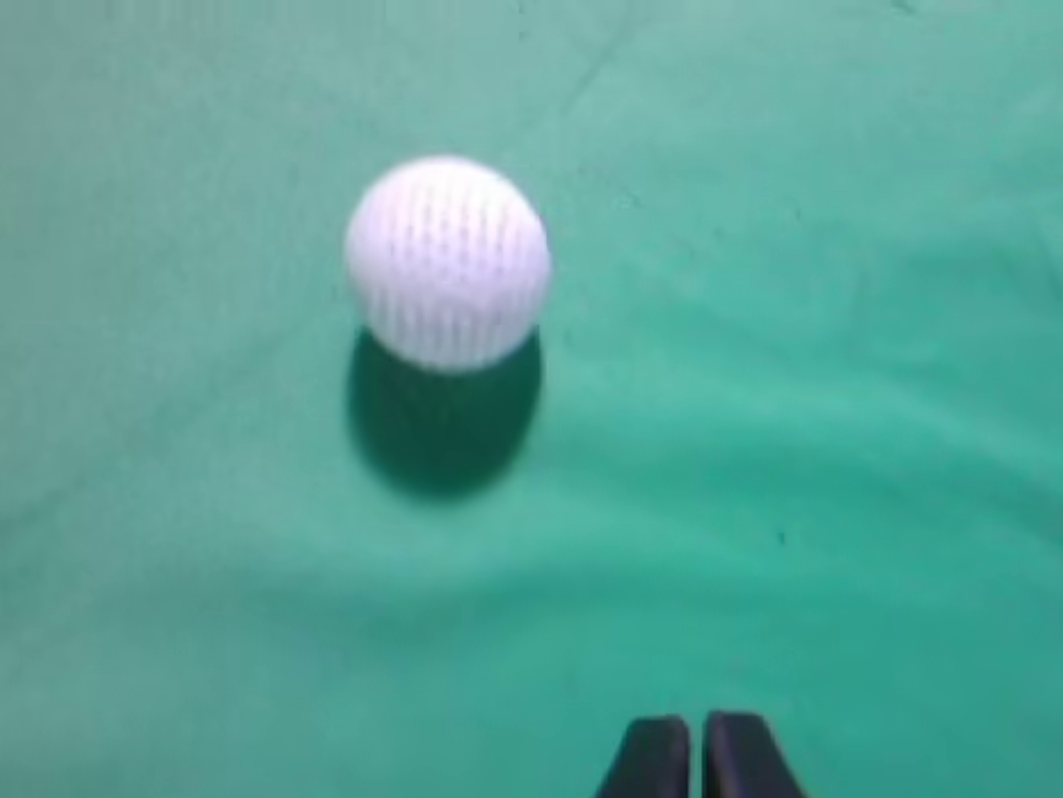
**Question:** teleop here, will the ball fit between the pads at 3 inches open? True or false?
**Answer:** true

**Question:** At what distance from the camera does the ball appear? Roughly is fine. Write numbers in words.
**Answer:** eight inches

